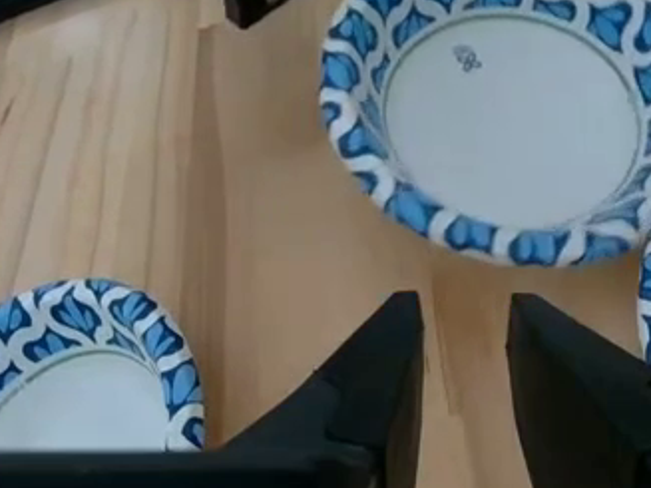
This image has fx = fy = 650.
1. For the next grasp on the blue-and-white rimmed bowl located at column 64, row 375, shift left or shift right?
left
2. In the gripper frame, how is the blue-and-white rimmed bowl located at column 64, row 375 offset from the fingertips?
left: 194 mm, down: 136 mm, forward: 184 mm
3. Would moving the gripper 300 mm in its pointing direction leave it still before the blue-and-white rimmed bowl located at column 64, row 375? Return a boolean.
false
